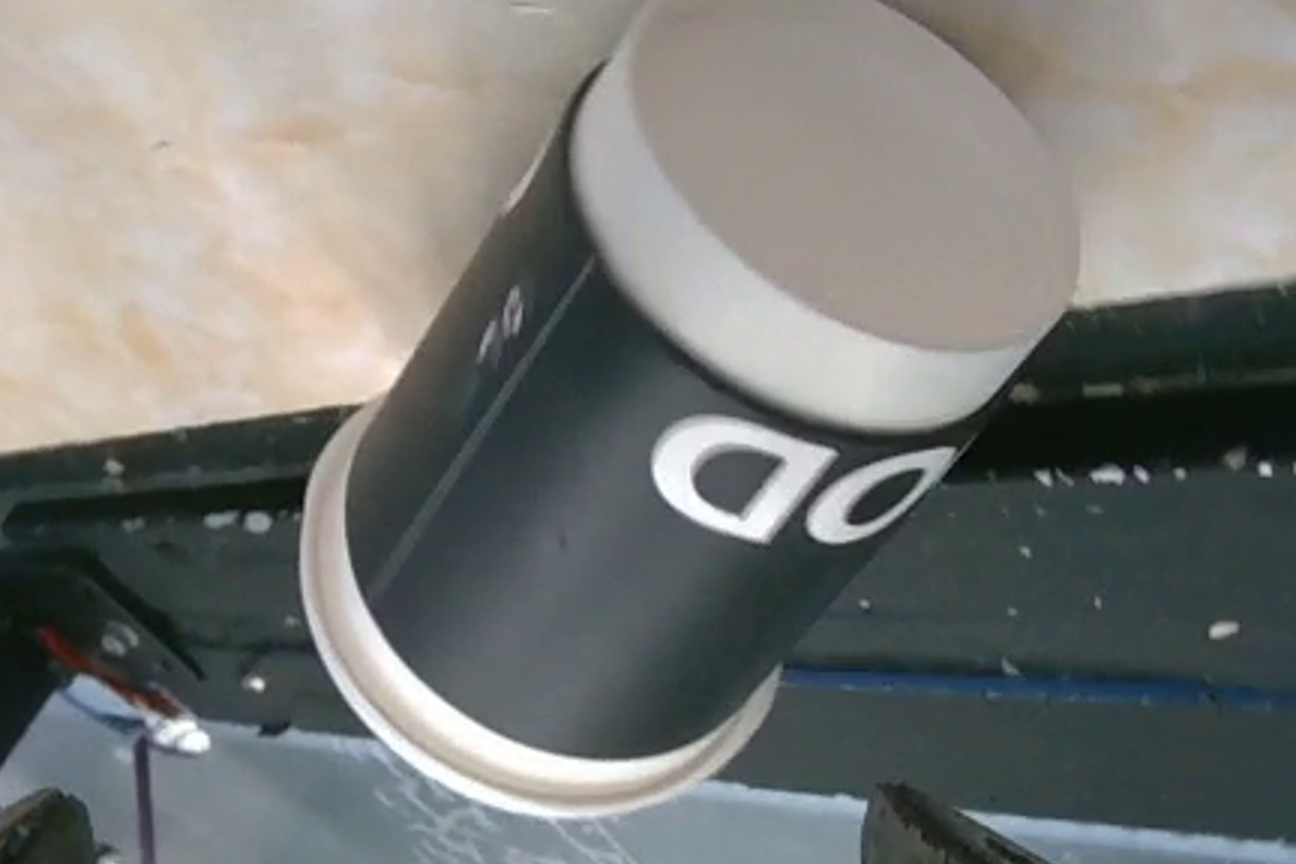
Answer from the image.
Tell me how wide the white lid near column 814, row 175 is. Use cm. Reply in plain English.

Best guess: 5.6 cm.

